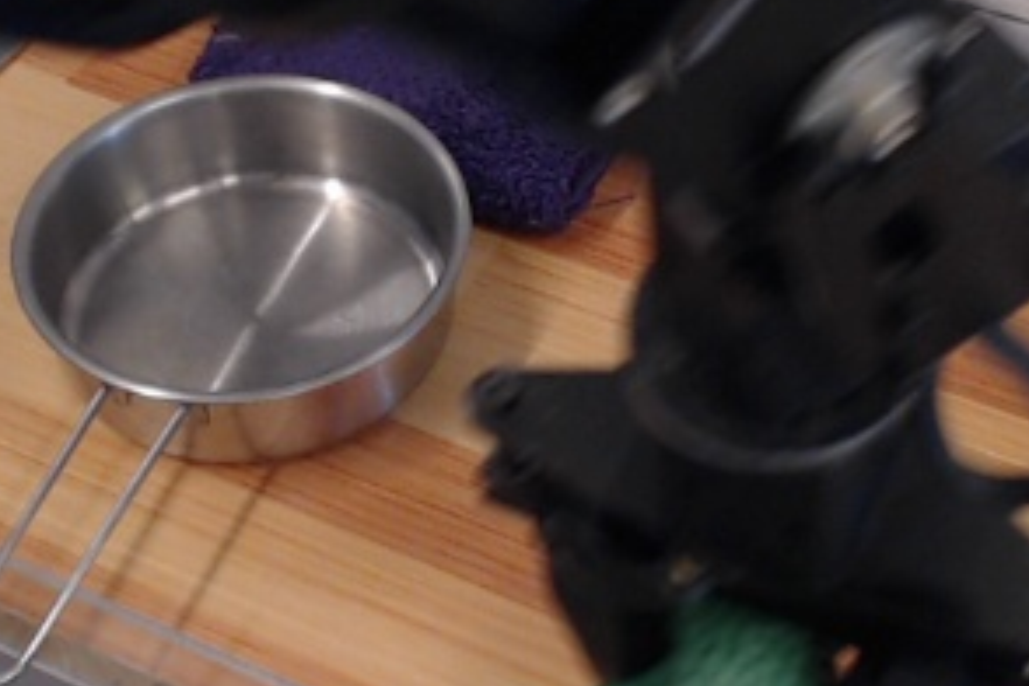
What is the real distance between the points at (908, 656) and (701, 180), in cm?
9.9
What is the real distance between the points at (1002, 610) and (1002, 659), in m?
0.018
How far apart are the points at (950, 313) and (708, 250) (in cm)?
3.0
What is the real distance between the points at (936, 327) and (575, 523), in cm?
9.5
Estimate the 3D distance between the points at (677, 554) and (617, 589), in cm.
1.1
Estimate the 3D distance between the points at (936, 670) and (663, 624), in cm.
6.6
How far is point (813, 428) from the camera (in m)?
0.273
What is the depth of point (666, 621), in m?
0.372
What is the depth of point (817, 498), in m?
0.290
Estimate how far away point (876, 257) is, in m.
0.237
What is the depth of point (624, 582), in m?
0.338
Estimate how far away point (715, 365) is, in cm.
27.7
